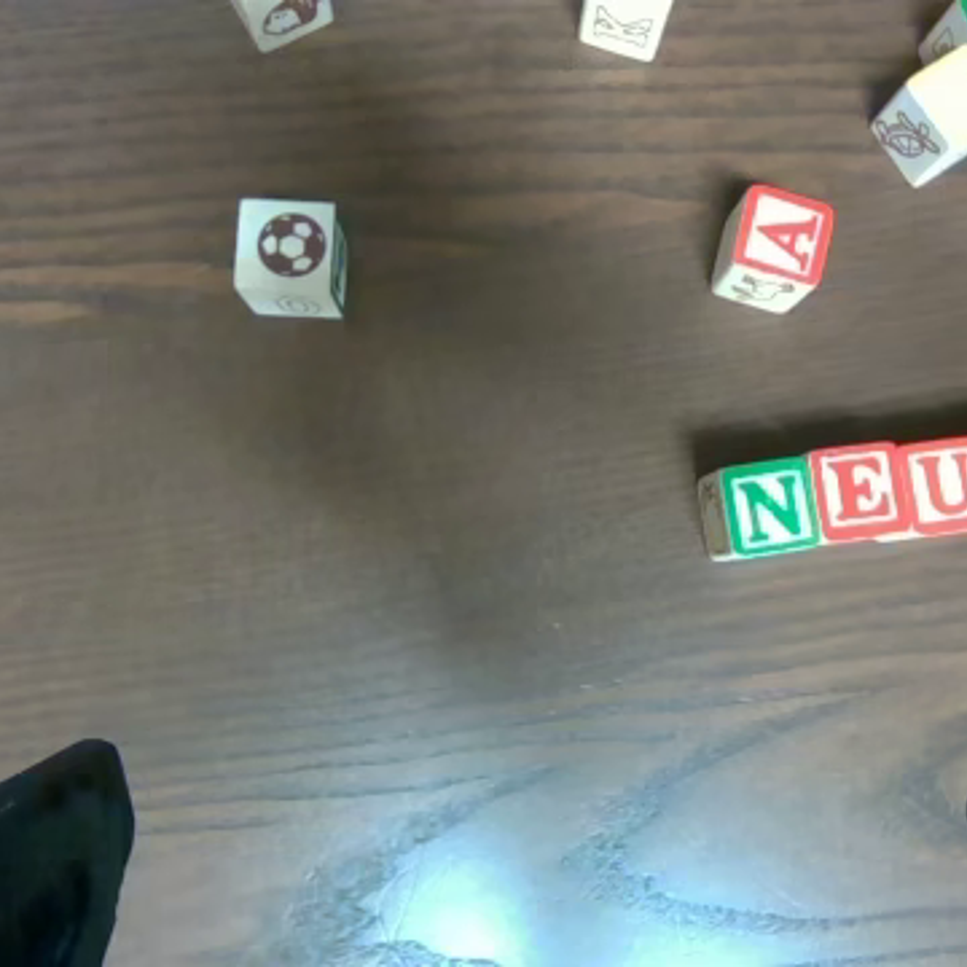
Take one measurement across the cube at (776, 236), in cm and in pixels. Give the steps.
True size: about 4.0 cm
Opposite edges: (758, 310), (787, 192)
Size in pixels = sqrt((787 - 758)^2 + (310 - 192)^2) = 122 px
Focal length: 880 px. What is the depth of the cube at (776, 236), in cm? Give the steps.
Depth = focal length * true size / size in pixels = 880 * 4.0 / 122 = 28.9 cm
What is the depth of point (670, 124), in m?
0.321
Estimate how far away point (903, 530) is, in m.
0.277
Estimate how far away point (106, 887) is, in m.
0.094
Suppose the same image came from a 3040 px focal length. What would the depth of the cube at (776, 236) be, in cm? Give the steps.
Depth = focal length * true size / size in pixels = 3040 * 4.0 / 122 = 99.7 cm
